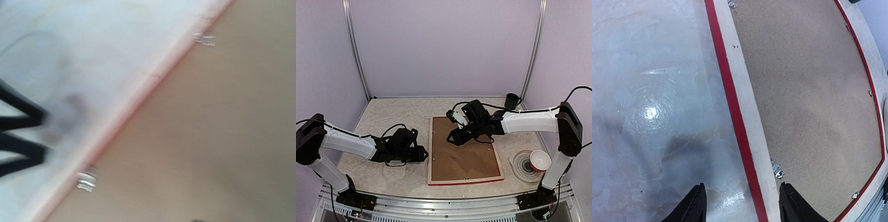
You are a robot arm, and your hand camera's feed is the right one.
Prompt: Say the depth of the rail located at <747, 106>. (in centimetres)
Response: 13.2

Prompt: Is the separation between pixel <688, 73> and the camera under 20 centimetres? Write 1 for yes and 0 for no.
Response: 1

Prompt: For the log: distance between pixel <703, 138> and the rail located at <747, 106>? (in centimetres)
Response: 4.3

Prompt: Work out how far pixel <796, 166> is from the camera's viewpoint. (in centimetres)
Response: 15.0

